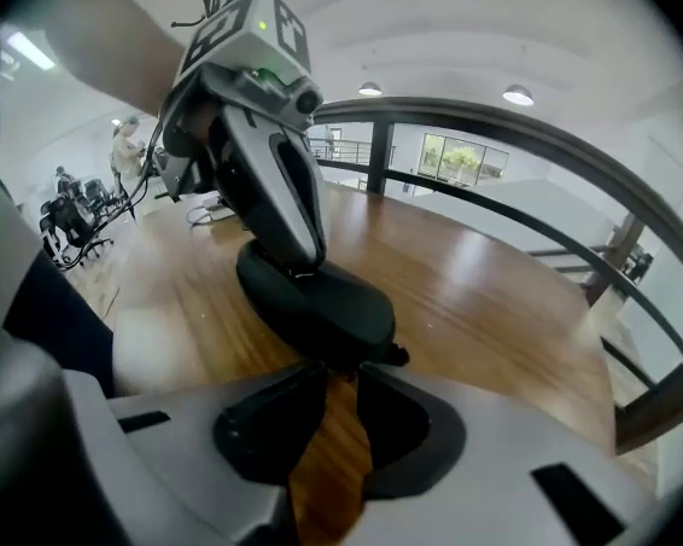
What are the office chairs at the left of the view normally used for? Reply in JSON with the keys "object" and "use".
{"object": "office chair", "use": "sitting on, usually while working at a desk"}

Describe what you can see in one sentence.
A second gripper, held by an arm reaching in from the upper left, is at a dark, rounded object on a wooden table in a bright white room with a railing and a few people in the background.

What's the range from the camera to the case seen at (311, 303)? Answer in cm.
10.1

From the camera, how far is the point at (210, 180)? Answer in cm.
11.3

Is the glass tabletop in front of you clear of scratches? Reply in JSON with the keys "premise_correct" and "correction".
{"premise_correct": false, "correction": "The tabletop isn't glass; it has a brown wood-grain surface."}

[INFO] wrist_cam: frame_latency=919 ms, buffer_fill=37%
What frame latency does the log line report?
919 ms

